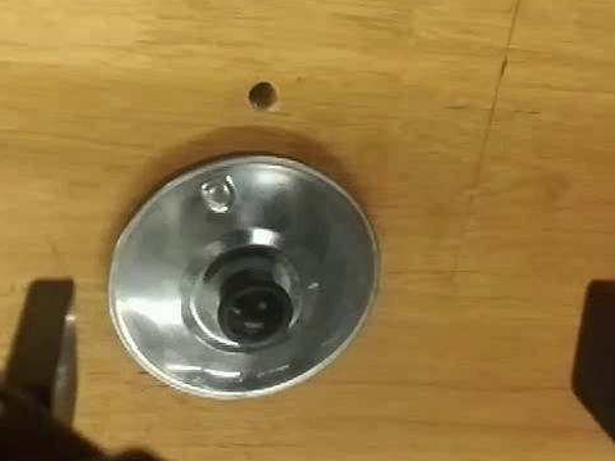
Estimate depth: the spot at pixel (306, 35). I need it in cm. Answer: 30.4 centimeters
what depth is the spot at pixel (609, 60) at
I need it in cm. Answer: 33.5 centimeters
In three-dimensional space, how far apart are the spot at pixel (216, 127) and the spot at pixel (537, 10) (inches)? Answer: 4.4 inches
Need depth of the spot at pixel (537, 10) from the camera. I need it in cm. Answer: 32.1 centimeters
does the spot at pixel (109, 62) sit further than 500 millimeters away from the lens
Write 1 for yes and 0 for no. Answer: 0
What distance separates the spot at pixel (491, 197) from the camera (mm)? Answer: 348 millimeters
